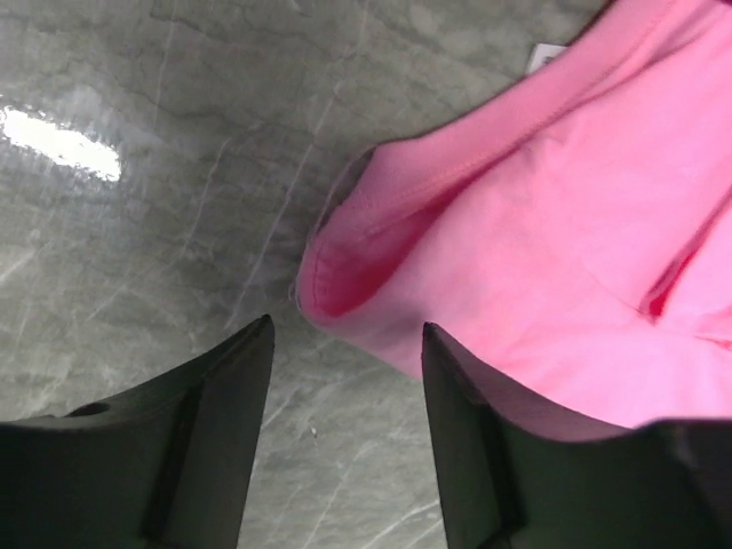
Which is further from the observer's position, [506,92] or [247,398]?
[506,92]

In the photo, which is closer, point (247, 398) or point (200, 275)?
point (247, 398)

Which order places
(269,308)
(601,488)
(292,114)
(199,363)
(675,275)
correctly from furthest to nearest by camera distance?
1. (675,275)
2. (269,308)
3. (292,114)
4. (199,363)
5. (601,488)

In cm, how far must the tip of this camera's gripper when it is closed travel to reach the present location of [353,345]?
2.9

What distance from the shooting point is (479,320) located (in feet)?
0.568

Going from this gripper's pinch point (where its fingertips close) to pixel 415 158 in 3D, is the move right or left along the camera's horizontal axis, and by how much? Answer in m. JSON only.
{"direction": "right", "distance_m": 0.022}

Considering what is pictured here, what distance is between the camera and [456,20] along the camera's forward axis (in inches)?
4.94

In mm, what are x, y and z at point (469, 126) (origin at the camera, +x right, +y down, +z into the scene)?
(34, -48, 142)

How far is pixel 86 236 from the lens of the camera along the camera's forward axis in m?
0.125

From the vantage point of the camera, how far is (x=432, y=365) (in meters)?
0.128

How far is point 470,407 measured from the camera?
0.082m

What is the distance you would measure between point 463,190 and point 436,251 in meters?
0.022

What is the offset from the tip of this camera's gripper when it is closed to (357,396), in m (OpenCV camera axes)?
(0.003, 0.033, 0.043)

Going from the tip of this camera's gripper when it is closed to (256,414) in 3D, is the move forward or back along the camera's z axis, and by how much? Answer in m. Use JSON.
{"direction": "back", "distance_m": 0.020}

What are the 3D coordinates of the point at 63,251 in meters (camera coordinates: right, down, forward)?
(-0.085, -0.007, 0.125)

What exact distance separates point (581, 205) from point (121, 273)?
159mm

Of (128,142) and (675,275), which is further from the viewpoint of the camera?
(675,275)

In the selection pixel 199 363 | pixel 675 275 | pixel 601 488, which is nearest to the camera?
pixel 601 488

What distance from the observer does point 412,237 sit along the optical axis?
152 mm

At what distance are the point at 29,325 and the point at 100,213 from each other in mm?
44

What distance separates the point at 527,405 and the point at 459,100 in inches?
3.81

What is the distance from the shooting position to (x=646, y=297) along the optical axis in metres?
0.203

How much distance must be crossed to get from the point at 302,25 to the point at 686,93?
0.465ft

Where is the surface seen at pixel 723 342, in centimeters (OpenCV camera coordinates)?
(19.7, 3.6, 24.3)

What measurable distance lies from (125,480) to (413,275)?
10.8cm

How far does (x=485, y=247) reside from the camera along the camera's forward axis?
157mm

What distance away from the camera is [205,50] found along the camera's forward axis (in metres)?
0.111
